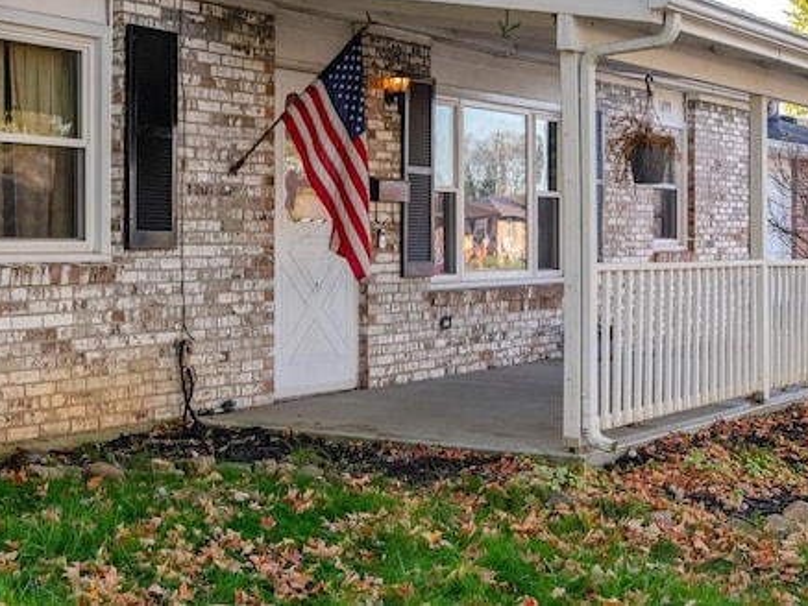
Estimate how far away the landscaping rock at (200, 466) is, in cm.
596.5
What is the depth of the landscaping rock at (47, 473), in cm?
567.2
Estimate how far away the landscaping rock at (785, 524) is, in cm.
562.5
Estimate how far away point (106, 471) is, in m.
5.73
